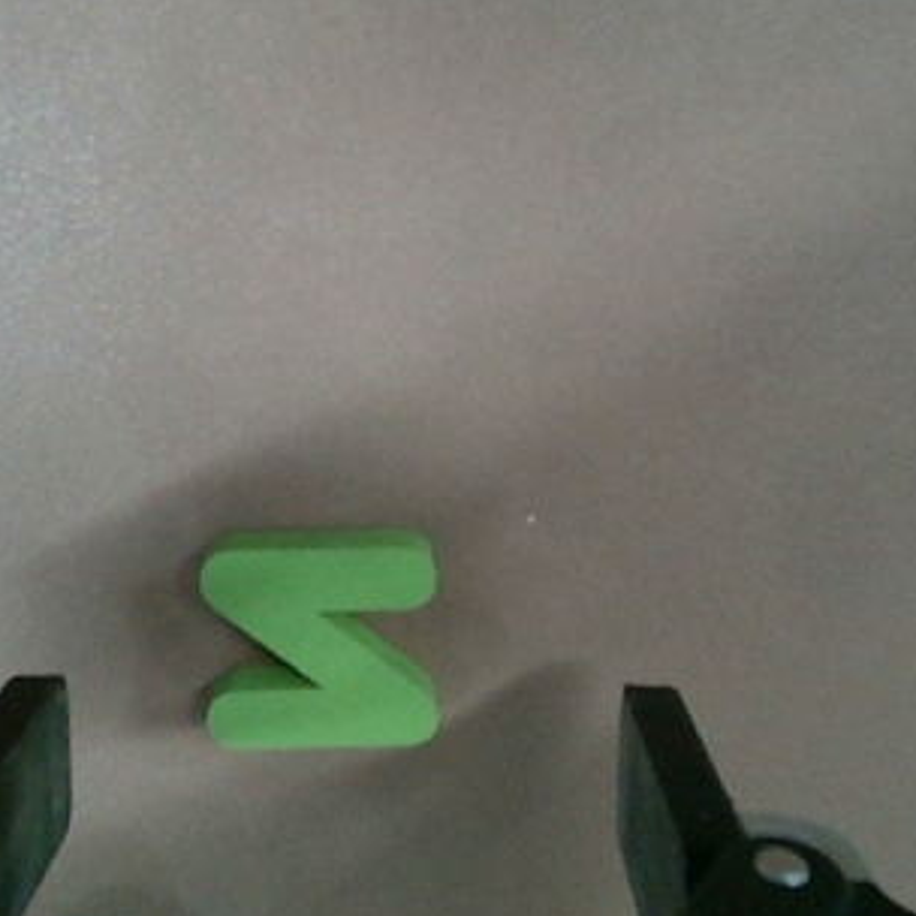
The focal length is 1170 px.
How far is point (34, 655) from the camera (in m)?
0.166
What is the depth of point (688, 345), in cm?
15.9
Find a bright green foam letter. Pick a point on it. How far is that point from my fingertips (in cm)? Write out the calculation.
Where the fingertips would meet: pixel (342, 758), depth ≈ 16.4 cm
Bright green foam letter: pixel (290, 589), depth ≈ 15.7 cm
Ahead = object depth - fingertip depth = 15.7 - 16.4 = -0.7 cm
Right of the fingertips ≈ -0.7 cm
Down from the fingertips ≈ -2.6 cm
Distance = √(ahead² + right² + down²) = √((-0.7)² + (-0.7)² + (-2.6)²) = 2.8 cm
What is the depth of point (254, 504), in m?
0.163
